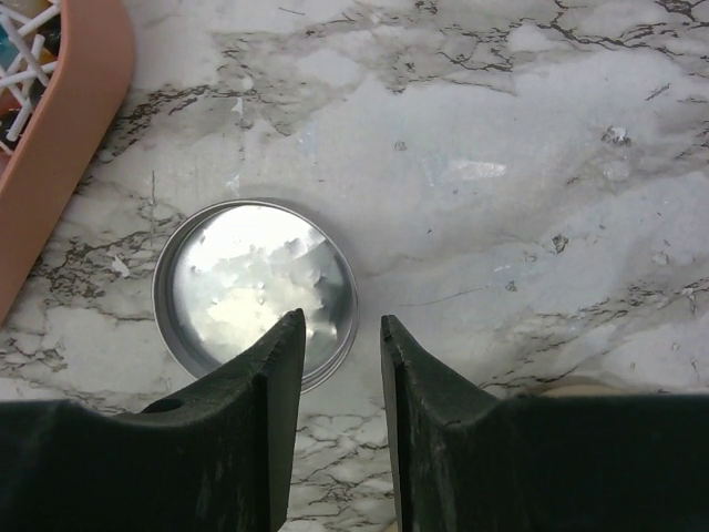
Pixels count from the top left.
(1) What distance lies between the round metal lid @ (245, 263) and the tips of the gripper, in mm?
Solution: Approximately 59 millimeters.
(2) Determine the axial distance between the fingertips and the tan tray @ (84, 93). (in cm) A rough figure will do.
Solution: Approximately 6 centimeters.
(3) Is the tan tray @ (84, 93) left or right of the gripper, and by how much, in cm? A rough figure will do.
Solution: 9 centimeters to the left.
